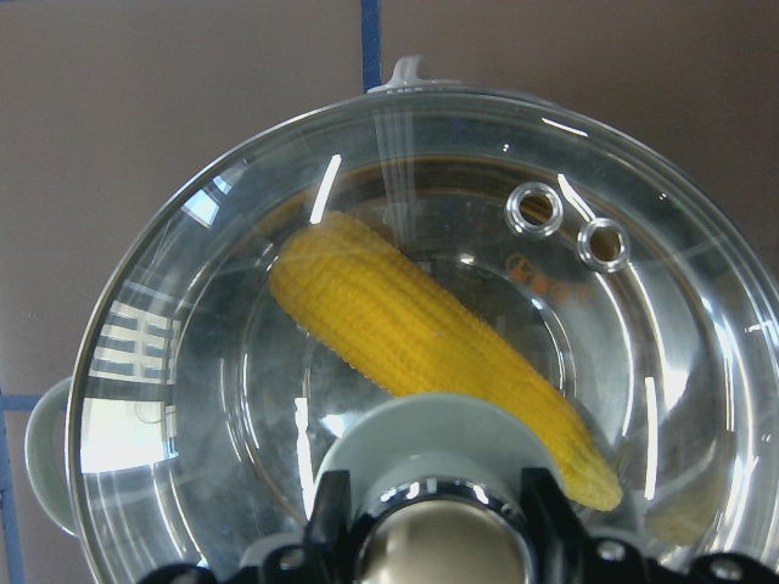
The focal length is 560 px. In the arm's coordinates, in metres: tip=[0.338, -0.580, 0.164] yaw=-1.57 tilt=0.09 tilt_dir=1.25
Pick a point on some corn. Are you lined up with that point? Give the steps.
Corn: pixel (358, 295)
Where the gripper would land: (435, 499)
Error right in the image ≈ -0.031 m
Error up in the image ≈ 0.054 m
Image right, in the arm's axes = (cos(yaw), sin(yaw)) = (cos(-1.57), sin(-1.57)) = (0.001, -1.000)
Image up, in the arm's axes = (-sin(yaw), cos(yaw)) = (1.000, 0.001)
Move = error right × image right + error up × image up = -0.031 × (0.001, -1.000) + 0.054 × (1.000, 0.001) = (0.054, 0.031) m
New position = tip + move = (0.338, -0.580) + (0.054, 0.031) = (0.392, -0.549) m
Distance to move = √(0.054² + 0.031²) = 0.062 m
Lined up (within 0.02 m)? 0.062 ≥ 0.02, so no
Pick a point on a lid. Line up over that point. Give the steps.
Lid: pixel (566, 236)
Where the gripper would land: (435, 499)
Error right in the image ≈ 0.051 m
Error up in the image ≈ 0.076 m
Image right, in the arm's axes = (cos(yaw), sin(yaw)) = (cos(-1.57), sin(-1.57)) = (0.001, -1.000)
Image up, in the arm's axes = (-sin(yaw), cos(yaw)) = (1.000, 0.001)
Move = error right × image right + error up × image up = 0.051 × (0.001, -1.000) + 0.076 × (1.000, 0.001) = (0.076, -0.051) m
New position = tip + move = (0.338, -0.580) + (0.076, -0.051) = (0.414, -0.631) m
Distance to move = √(0.076² + (-0.051)²) = 0.092 m
Lined up before moving (within 0.02 m)? 0.092 ≥ 0.02, so no
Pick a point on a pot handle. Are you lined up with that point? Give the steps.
Pot handle: pixel (50, 487)
Where the gripper would land: (435, 499)
Error right in the image ≈ -0.151 m
Error up in the image ≈ -0.020 m, ignoring height (the point only appears above the landing spot because of the viewpoint)
Image right, in the arm's axes = (cos(yaw), sin(yaw)) = (cos(-1.57), sin(-1.57)) = (0.001, -1.000)
Image up, in the arm's axes = (-sin(yaw), cos(yaw)) = (1.000, 0.001)
Move = error right × image right + error up × image up = -0.151 × (0.001, -1.000) + (-0.020) × (1.000, 0.001) = (-0.020, 0.151) m
New position = tip + move = (0.338, -0.580) + (-0.020, 0.151) = (0.318, -0.429) m
Distance to move = √((-0.020)² + 0.151²) = 0.152 m
Lined up (within 0.02 m)? 0.152 ≥ 0.02, so no
